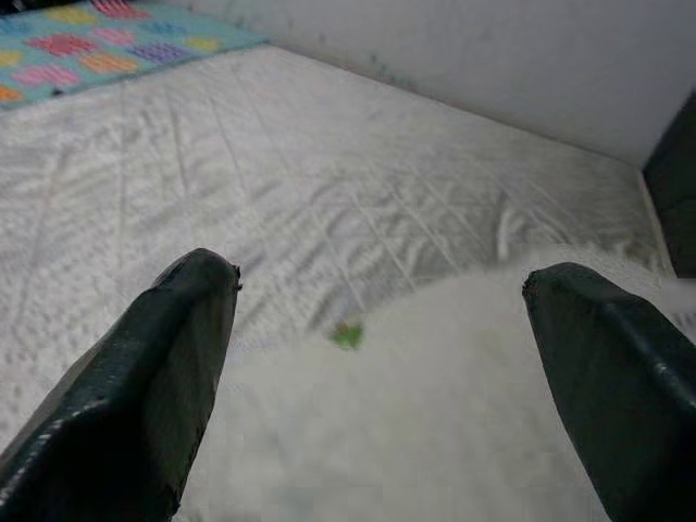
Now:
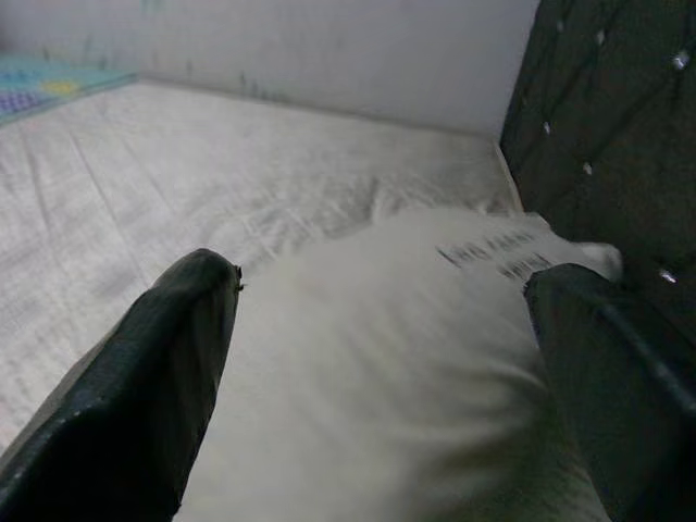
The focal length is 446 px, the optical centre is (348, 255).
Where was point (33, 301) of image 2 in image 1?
hidden
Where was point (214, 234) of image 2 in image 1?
[339, 224]
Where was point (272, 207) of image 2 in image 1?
[396, 205]
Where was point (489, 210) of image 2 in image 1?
[628, 252]
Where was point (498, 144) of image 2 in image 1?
[642, 173]
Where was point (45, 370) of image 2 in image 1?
hidden
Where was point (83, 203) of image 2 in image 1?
[217, 169]
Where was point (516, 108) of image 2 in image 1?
[675, 137]
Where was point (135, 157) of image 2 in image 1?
[265, 127]
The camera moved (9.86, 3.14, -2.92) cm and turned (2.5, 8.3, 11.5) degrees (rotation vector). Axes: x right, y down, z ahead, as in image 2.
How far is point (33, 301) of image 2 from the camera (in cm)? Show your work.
Same point in image 1: hidden, so can't triangulate
Estimated depth ≈ 56.1 cm
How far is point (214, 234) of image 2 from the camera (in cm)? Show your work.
Same point in image 1: (339, 224)
Lens distortion: small
With the camera's turn undone = (339, 224) rotated by (-2.5, -8.3, -11.5) degrees = (270, 252)
Shift in x = 270 - 214 = 56 px
Pixels from centre = 270 - 348 = -78 px
Depth = (focal length × move right - pixels from centre × move ahead) / shift = (446 × 9.86 - (-78) × (-2.92)) / 56 = (4397.56 - 227.76) / 56 = 4169.8 / 56 = 74.5 cm
